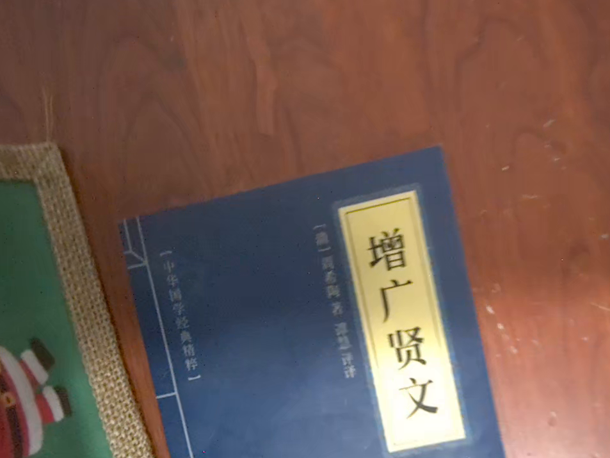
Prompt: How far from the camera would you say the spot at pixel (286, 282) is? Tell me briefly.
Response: Roughly 0.181 m from the viewpoint.

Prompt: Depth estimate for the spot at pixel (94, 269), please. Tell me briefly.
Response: Roughly 0.199 m.

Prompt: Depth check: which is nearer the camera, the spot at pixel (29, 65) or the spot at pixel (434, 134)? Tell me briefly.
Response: It looks like the spot at pixel (434, 134) is nearer.

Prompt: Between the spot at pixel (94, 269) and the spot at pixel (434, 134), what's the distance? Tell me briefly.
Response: Just about 0.149 m.

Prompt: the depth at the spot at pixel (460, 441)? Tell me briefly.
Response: Roughly 0.163 m.

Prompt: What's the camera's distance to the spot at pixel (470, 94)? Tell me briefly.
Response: 0.169 m.

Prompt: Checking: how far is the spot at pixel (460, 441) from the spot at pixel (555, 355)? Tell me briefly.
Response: Around 0.052 m, point to point.

